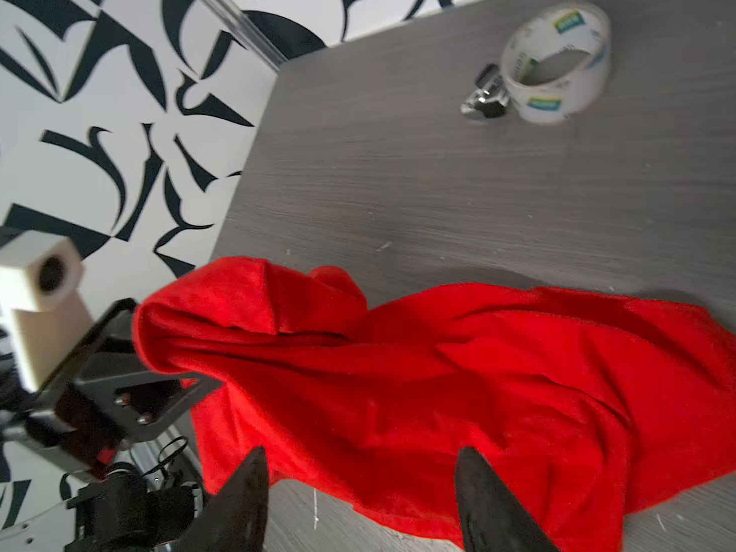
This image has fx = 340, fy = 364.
What's the distance from my viewpoint to the red cloth @ (451, 393)? (in millimetres)
274mm
Say the depth of pixel (568, 372). (in millimetres)
244mm
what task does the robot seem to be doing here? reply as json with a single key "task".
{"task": "folding or moving a red cloth"}
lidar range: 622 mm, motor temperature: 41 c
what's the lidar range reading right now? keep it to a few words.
622 mm
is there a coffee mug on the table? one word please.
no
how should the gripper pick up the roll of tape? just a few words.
grip it gently by its rim
At what distance from the camera does pixel (384, 155) appear? (in millimetres)
467mm
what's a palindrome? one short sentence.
it's a word or phrase that reads the same forwards and backwards.
